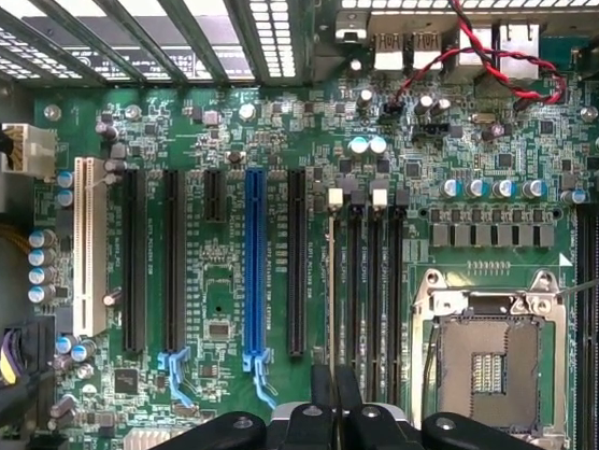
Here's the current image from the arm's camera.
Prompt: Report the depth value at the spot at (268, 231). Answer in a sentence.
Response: The spot at (268, 231) lies at roughly 215 mm from the camera.

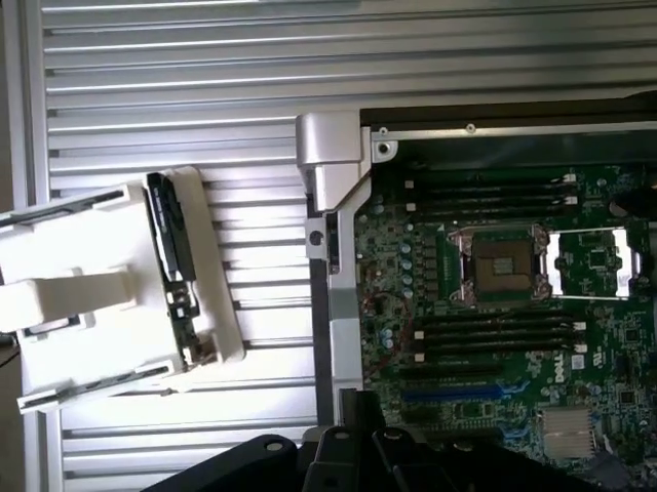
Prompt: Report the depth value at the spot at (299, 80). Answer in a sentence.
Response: The spot at (299, 80) lies at roughly 402 mm from the camera.

